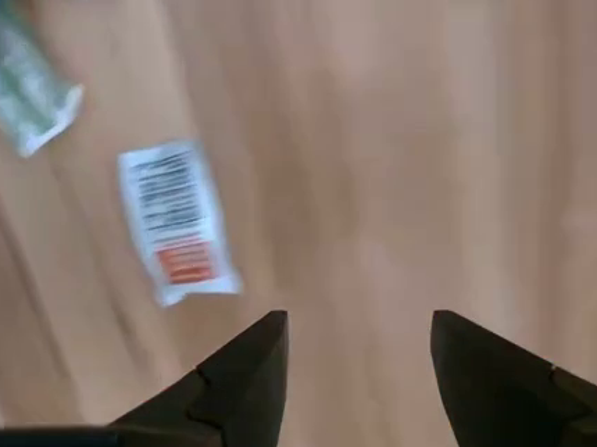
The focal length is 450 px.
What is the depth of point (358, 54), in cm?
14.4
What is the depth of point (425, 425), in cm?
17.8
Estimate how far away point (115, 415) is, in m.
0.200
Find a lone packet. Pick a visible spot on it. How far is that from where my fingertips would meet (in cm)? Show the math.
Where the fingertips would meet: pixel (366, 326), depth ≈ 10.9 cm
Lone packet: pixel (179, 221), depth ≈ 16.8 cm
Ahead = object depth − fingertip depth = 16.8 − 10.9 = 5.9 cm
Right of the fingertips ≈ -6.4 cm
Down from the fingertips ≈ -2.9 cm
Distance = √(ahead² + right² + down²) = √(5.9² + (-6.4)² + (-2.9)²) = 9.2 cm
